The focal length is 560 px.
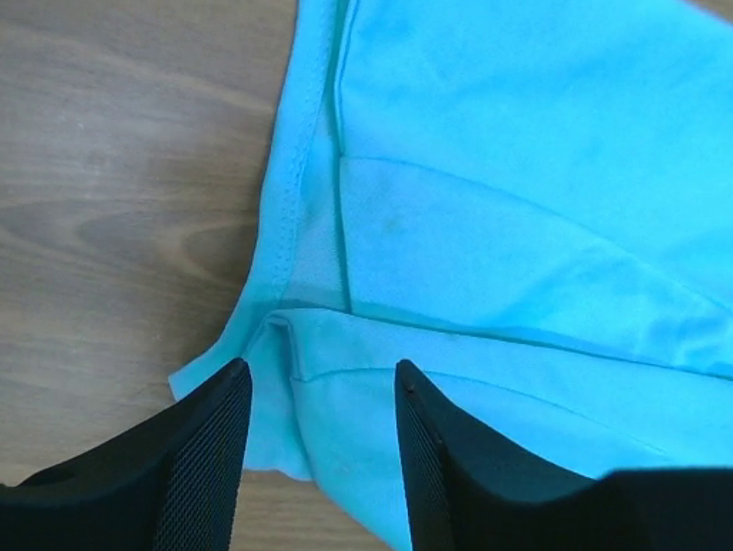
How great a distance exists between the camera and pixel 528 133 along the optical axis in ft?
0.73

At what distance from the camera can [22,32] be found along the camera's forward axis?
0.17 metres

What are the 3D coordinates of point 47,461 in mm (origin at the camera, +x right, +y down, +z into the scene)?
(-118, 69, 198)

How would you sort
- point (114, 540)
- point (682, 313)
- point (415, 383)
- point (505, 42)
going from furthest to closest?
1. point (682, 313)
2. point (505, 42)
3. point (415, 383)
4. point (114, 540)

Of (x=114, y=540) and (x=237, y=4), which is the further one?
(x=237, y=4)

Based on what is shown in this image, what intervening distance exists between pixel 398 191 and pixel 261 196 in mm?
50

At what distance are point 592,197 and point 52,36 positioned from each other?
206 mm

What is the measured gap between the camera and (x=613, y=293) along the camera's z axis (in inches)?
9.33

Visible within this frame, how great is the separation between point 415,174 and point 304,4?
0.07 m

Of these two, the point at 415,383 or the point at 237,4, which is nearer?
the point at 415,383

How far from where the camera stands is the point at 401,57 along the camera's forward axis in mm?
202

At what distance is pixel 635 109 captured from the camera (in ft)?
0.76

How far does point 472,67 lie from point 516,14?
26mm

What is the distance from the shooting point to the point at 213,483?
101mm

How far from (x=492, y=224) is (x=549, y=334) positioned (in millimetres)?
53

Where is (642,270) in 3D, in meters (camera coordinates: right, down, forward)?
(0.116, -0.002, 0.238)

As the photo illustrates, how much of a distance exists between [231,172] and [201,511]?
132 millimetres

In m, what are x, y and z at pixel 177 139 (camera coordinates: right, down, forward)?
(-0.065, -0.047, 0.192)

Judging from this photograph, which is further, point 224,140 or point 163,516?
point 224,140

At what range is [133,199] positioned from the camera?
0.19 metres

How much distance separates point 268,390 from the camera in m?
0.19

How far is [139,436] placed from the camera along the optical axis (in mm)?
91

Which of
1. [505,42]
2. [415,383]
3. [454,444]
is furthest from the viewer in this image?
[505,42]
